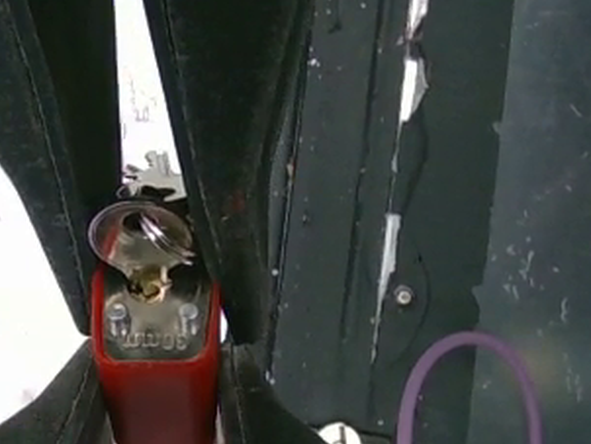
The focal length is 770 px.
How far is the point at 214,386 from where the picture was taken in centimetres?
11.6

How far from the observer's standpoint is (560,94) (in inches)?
19.57

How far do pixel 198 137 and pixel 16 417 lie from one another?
1.74 inches

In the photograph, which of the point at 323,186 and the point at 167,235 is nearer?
the point at 167,235

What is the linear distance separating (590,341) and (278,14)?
1.494 ft

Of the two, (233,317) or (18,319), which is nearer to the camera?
(233,317)

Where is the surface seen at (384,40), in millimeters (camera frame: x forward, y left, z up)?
(489, -53, 112)

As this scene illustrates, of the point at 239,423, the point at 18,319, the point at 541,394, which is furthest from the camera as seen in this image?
the point at 541,394

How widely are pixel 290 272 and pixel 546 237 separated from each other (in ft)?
0.520

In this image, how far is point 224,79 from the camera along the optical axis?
89mm

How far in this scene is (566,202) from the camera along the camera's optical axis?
1.618ft

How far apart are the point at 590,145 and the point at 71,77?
17.77 inches

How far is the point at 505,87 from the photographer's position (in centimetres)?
49.4

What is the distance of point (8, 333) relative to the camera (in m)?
0.452

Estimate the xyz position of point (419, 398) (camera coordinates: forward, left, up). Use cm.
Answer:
(47.6, -7.5, -10.8)

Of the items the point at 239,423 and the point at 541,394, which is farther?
the point at 541,394

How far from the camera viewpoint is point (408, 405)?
469 mm

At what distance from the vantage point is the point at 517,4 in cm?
49.8

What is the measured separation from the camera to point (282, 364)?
472 mm

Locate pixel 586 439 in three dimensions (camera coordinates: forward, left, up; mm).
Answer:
(485, -177, -134)

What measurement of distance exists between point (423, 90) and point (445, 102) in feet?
0.050

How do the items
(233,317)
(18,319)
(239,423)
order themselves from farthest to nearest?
1. (18,319)
2. (233,317)
3. (239,423)

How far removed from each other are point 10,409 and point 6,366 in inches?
1.05
